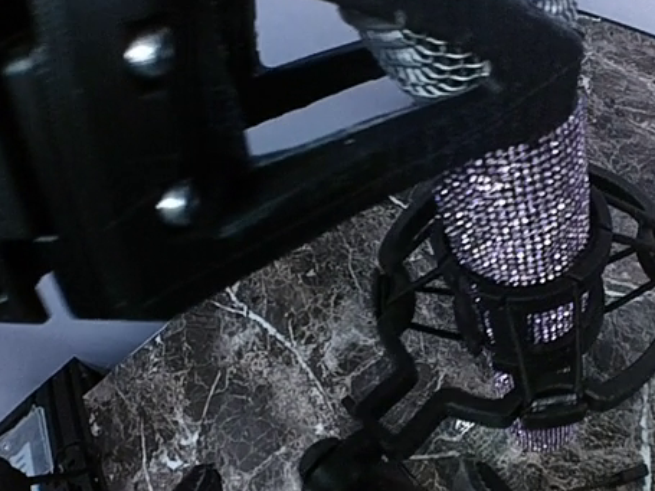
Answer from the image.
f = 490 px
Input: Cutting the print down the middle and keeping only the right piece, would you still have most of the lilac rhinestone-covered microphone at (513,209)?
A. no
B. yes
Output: B.
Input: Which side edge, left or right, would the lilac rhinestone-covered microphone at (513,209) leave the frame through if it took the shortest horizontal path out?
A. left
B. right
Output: B.
